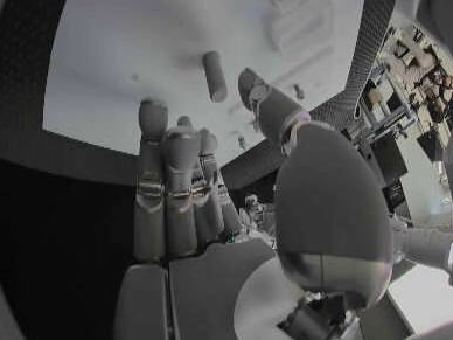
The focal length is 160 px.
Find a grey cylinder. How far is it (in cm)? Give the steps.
Location: (211, 61)
Opposite edges: (209, 51), (220, 102)
Apparent span = sqrt((220 - 209)**2 + (102 - 51)**2) = 52 px
Real span ~ 4.3 cm
Distance from the camera = focal length * real span / apparent span = 160 * 4.3 / 52 = 13.2 cm
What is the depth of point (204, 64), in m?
0.132
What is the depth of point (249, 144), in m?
0.367
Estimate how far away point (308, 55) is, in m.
0.191
